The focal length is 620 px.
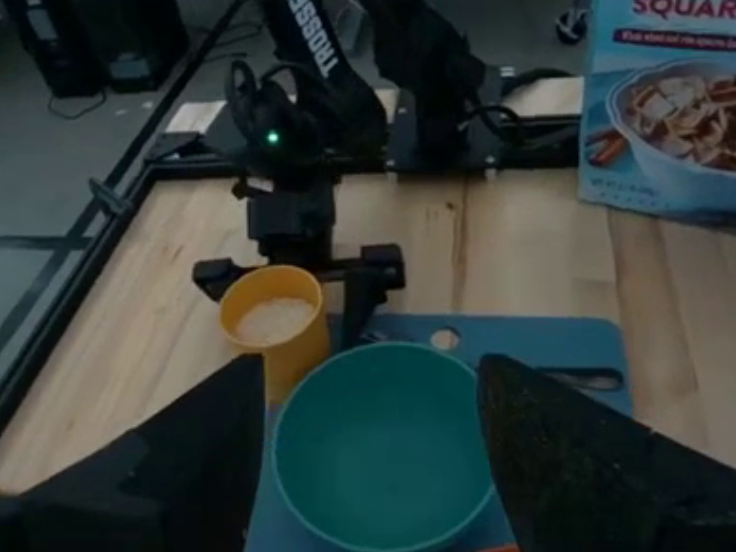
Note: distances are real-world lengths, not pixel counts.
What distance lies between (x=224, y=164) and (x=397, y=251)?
0.348 meters

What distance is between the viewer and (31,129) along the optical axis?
113.25 inches

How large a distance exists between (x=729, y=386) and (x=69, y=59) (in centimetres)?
320.6

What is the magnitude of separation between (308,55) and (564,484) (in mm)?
480

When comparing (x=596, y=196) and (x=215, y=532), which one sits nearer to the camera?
(x=215, y=532)

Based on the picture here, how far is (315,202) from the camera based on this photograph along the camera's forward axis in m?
0.496

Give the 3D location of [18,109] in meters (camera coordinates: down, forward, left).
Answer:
(-0.872, 3.070, 1.827)

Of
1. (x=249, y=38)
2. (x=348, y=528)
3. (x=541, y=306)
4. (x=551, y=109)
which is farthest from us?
(x=249, y=38)

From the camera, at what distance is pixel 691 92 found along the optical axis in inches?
20.03

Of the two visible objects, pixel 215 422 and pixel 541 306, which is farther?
pixel 541 306

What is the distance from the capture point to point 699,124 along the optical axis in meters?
0.525

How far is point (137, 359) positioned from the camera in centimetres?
57.2

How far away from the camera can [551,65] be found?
8.054ft

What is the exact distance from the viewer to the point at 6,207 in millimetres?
2429

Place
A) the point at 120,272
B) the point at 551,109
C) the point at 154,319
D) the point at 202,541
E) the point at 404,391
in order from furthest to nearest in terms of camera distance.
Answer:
1. the point at 551,109
2. the point at 120,272
3. the point at 154,319
4. the point at 404,391
5. the point at 202,541

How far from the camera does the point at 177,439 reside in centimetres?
7.1

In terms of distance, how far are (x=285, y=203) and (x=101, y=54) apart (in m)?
2.934

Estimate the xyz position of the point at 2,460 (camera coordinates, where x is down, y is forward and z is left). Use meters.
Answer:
(0.160, 0.510, 0.319)

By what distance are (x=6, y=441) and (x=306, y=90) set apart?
40.9 centimetres

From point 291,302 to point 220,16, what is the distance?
3.420 metres

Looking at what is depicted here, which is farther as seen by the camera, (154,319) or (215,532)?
(154,319)

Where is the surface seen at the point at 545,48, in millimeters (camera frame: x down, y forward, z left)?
(-923, 2538, -712)

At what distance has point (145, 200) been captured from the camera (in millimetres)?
757
